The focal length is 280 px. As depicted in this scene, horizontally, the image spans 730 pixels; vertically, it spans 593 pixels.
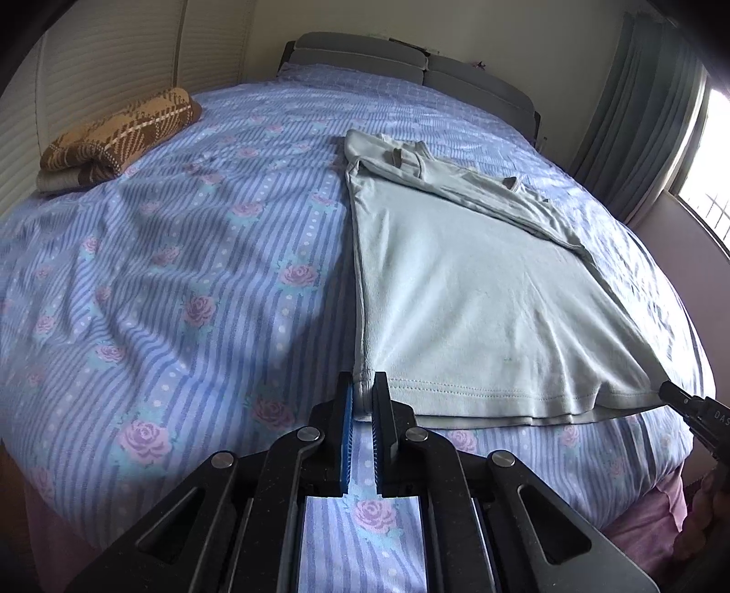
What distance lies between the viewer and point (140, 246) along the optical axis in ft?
0.538

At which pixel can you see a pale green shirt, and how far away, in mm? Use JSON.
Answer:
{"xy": [479, 292], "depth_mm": 200}

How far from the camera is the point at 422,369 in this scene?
5.91 inches

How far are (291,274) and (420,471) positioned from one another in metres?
0.132

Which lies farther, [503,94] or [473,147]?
[503,94]

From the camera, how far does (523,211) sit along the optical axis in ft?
1.000

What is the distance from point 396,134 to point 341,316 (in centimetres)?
37.1

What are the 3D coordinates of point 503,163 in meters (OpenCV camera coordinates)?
(0.290, -0.301, 0.463)

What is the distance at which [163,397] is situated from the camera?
0.098 meters

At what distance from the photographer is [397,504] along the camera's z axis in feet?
0.354

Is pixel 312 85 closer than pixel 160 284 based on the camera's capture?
No

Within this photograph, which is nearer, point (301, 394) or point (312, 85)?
point (301, 394)

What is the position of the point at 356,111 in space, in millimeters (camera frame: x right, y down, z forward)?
(-10, -407, 471)

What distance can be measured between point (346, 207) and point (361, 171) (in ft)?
0.236

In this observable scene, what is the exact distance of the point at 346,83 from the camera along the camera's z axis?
1033 millimetres

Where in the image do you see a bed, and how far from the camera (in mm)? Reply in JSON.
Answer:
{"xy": [192, 283], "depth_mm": 147}

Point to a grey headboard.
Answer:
(411, 69)

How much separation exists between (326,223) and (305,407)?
134 mm

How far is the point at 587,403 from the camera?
161 millimetres

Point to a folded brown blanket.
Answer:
(119,132)

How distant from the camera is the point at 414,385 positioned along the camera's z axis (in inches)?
5.65
